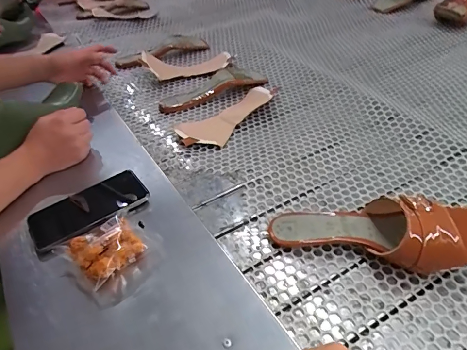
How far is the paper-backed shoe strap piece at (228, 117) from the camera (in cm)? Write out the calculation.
Endpoints: (179, 137), (276, 90)
Physical size ≈ 21.2 cm
Size in the image = √((276 - 179)² + (137 - 90)²) = 108 px
Focal length ≈ 370 px
Distance from the camera = focal length · physical size / size in the image = 370 · 21.2 / 108 = 72.6 cm
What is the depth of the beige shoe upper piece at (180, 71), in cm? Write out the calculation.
Endpoints: (141, 59), (231, 59)
Physical size ≈ 22.1 cm
Size in the image = 231 - 141 = 90 px
Distance from the camera = focal length · physical size / size in the image = 370 · 22.1 / 90 = 90.9 cm
